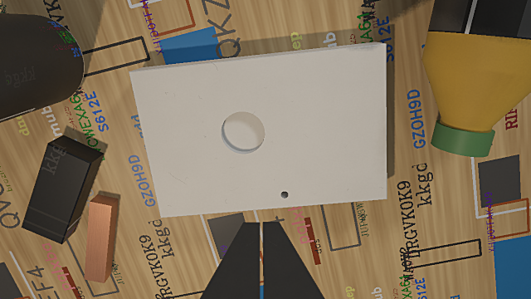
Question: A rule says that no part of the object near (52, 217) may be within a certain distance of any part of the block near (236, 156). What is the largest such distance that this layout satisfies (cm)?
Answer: 3.8 cm

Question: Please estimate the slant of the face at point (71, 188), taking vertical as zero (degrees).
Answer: 90°

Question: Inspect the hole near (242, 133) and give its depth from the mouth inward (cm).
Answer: 0.4 cm

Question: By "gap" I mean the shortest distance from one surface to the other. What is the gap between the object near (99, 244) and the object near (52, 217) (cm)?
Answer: 0.5 cm

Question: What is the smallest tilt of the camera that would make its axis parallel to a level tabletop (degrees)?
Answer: 72°

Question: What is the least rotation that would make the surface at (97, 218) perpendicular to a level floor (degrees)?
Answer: 90°

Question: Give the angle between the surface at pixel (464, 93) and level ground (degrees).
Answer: 48°

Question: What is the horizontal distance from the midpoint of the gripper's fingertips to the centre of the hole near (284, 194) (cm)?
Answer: 4.2 cm

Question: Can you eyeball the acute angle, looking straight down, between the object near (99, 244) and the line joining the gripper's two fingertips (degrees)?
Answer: 78°

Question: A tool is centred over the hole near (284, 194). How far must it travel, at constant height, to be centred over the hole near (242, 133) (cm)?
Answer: 4.7 cm

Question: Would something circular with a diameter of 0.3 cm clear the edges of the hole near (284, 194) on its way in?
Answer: yep

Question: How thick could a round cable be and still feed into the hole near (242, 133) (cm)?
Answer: 2.6 cm

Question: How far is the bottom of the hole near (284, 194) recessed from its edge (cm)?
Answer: 0.8 cm

